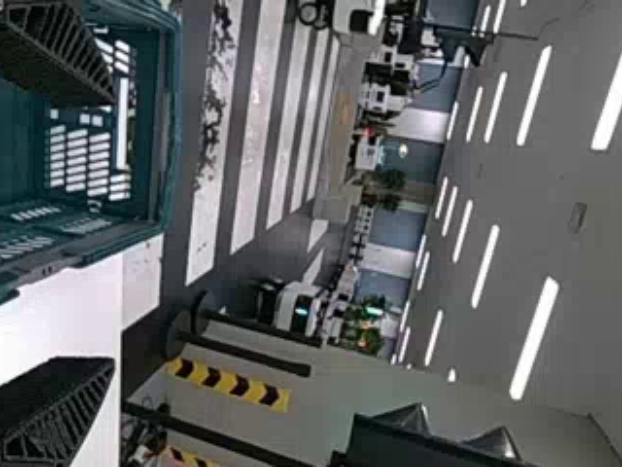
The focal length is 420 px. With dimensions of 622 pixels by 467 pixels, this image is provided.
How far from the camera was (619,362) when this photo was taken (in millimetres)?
2778

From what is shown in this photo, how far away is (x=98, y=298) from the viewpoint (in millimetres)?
582

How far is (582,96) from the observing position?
4264 millimetres

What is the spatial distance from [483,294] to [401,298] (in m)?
7.669

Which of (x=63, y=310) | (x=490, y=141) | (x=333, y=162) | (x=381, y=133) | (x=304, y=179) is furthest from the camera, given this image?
(x=381, y=133)

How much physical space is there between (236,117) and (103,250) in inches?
105.71

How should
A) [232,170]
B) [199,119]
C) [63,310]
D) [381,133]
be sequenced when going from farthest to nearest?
[381,133], [232,170], [199,119], [63,310]

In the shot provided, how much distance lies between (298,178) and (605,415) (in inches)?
141.76

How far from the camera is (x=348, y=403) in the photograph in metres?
2.623

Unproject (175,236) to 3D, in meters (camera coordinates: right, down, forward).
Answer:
(-0.783, 0.017, 2.383)

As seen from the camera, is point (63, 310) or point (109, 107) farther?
point (63, 310)

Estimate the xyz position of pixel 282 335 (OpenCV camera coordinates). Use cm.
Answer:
(-19.8, 69.9, 288.3)

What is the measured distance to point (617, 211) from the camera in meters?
3.183

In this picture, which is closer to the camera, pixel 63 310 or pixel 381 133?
pixel 63 310

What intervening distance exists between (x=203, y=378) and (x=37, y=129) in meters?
2.448

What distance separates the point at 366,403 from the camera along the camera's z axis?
2.656m

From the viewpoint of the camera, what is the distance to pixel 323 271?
32.393 ft

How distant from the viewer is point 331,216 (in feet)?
22.542

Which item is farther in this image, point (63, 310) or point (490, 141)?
point (490, 141)

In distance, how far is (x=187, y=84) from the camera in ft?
7.028

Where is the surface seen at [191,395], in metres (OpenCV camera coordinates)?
(-0.764, 1.036, 2.629)

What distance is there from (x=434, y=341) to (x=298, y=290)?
521.9cm

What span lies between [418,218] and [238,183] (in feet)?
36.305
